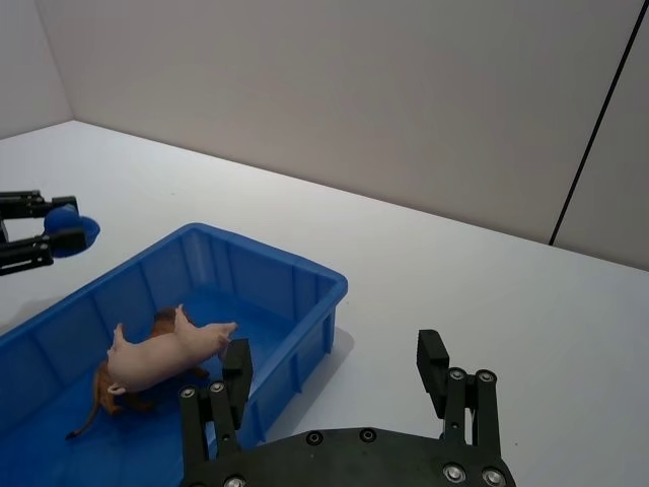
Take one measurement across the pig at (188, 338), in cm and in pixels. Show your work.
Actual size ≈ 9.3 cm
Endpoints: (108, 364), (235, 324)
Size in pixels = √((235 − 108)² + (364 − 324)²) = 133 px
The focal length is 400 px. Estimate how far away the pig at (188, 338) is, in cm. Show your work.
Distance from the camera = focal length × actual size / size in pixels = 400 × 9.3 / 133 = 28.0 cm
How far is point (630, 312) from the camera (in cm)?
39.5
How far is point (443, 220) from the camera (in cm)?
53.0
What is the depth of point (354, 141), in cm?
56.0
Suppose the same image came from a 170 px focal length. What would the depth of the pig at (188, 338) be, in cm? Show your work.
Distance from the camera = focal length × actual size / size in pixels = 170 × 9.3 / 133 = 11.9 cm
